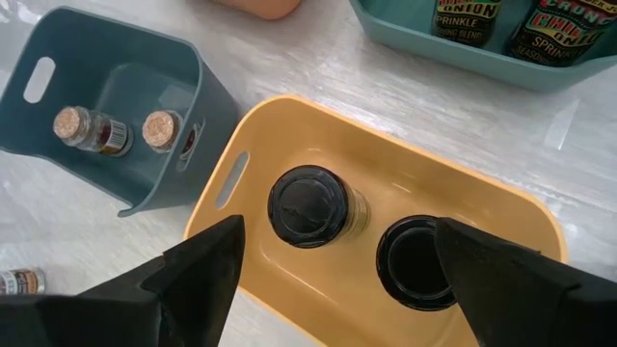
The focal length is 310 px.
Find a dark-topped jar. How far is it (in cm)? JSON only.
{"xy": [318, 208], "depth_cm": 15.9}
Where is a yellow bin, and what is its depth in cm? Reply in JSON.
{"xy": [318, 285], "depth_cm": 25.3}
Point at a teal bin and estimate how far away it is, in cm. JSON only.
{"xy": [131, 72], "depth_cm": 34.9}
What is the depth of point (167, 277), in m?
0.06
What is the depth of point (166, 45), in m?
0.26
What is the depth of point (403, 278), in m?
0.14
